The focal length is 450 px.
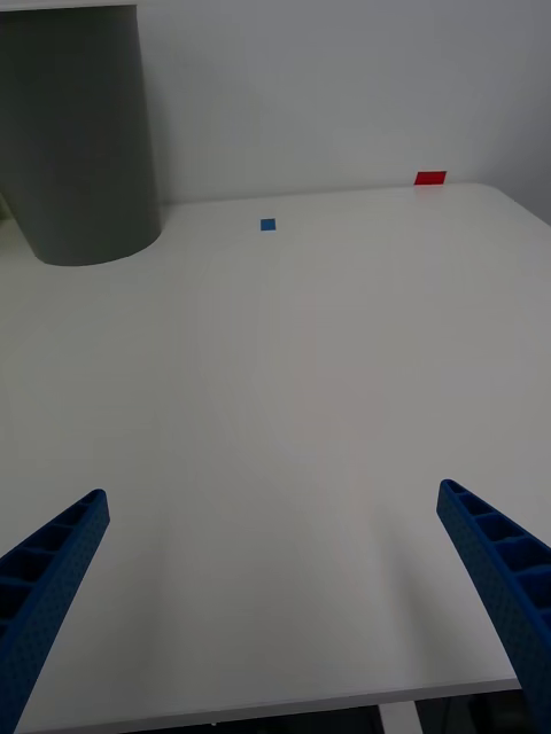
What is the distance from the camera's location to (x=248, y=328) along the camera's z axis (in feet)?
1.284

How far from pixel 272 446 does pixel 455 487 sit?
15.0 cm

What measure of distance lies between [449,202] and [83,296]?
0.464m

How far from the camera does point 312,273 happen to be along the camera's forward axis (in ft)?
1.514

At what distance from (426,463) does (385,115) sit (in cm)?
50.1

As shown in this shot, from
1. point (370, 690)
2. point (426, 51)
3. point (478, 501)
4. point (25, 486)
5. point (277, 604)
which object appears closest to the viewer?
point (478, 501)

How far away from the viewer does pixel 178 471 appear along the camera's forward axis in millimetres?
272

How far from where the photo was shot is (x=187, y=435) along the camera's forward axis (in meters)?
0.297

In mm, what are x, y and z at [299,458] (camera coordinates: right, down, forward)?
(17, 53, 275)

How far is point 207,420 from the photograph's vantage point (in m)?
0.307

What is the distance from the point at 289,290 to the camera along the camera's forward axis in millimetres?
437

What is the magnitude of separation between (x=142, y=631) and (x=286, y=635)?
0.213 ft

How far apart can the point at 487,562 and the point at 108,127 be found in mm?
476

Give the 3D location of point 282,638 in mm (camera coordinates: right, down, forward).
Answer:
(5, 117, 195)

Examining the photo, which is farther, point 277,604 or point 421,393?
point 421,393

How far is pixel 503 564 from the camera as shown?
0.349 ft

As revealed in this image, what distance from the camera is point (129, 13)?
0.409 m

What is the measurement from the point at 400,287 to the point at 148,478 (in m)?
0.294

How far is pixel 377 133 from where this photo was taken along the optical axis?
594 mm

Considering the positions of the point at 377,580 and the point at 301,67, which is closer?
the point at 377,580

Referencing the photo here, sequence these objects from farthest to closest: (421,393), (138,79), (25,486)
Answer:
(138,79) → (421,393) → (25,486)

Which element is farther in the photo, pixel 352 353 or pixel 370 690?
pixel 352 353

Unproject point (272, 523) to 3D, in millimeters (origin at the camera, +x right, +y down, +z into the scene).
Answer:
(1, 81, 240)
